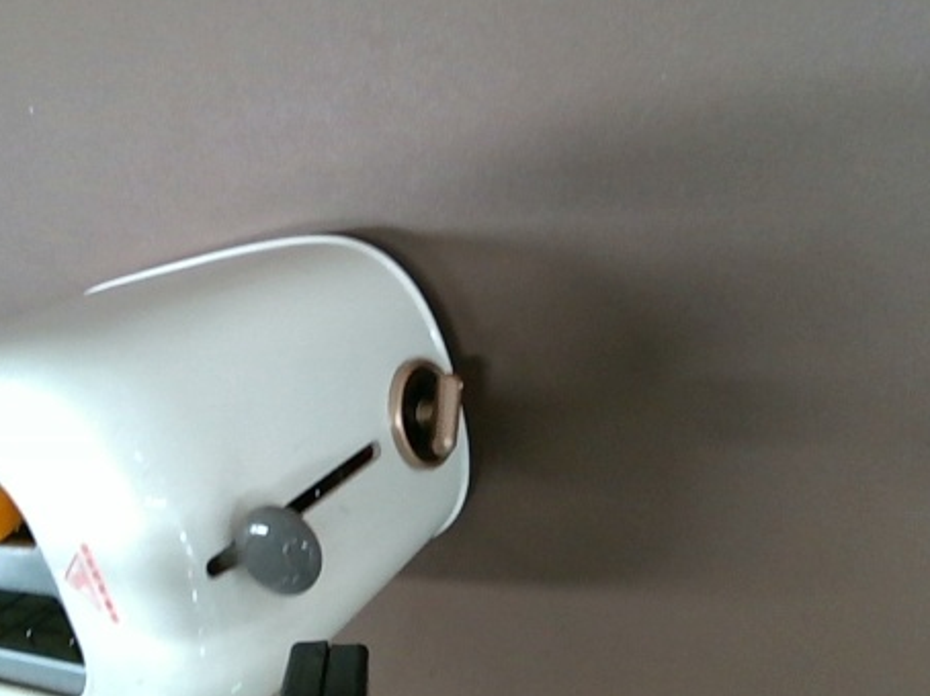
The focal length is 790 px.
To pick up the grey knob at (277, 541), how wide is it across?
23 mm, roughly.

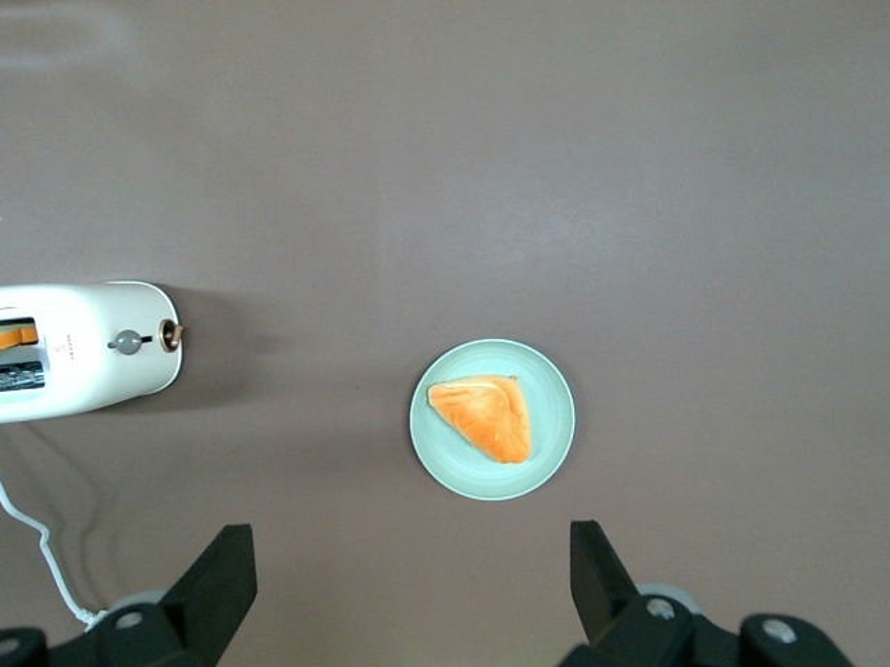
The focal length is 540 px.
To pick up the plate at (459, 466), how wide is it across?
199 mm, roughly.

